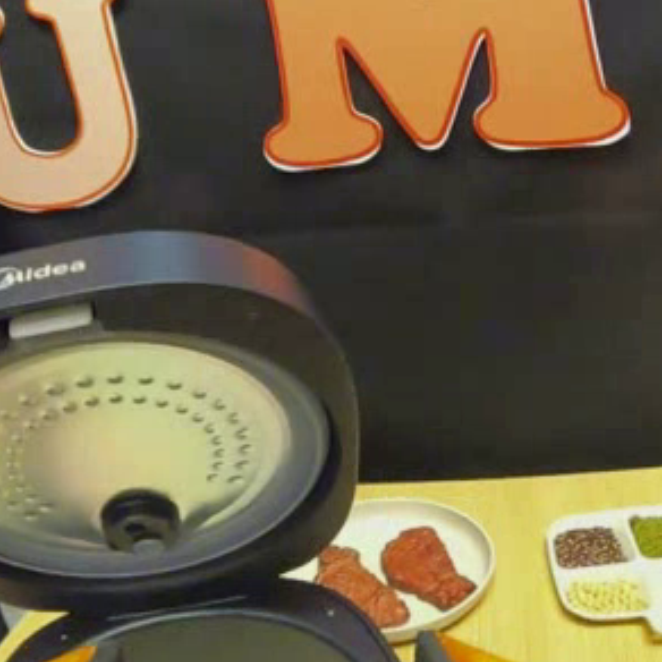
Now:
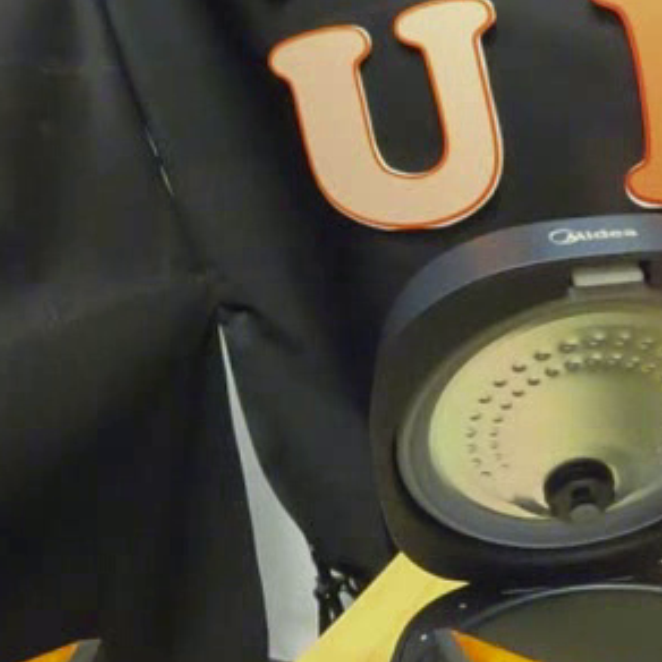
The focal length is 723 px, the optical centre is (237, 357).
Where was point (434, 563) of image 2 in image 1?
[12, 598]
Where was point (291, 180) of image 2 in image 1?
out of view
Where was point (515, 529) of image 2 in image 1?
[86, 561]
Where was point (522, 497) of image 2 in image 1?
[81, 530]
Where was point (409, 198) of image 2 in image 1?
[48, 177]
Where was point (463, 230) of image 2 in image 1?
[101, 209]
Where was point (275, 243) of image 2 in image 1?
out of view
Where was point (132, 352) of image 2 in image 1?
out of view
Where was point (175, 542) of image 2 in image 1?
out of view
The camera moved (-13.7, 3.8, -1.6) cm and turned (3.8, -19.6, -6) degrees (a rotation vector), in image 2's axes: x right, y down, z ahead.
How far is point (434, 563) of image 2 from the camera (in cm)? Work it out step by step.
Match in image 1: (12, 598)
Lens distortion: too large to triangulate
Depth by eye ≈ 43.3 cm
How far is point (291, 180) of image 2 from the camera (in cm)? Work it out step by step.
Match in image 1: out of view, so can't triangulate
Depth by eye ≈ 109.0 cm
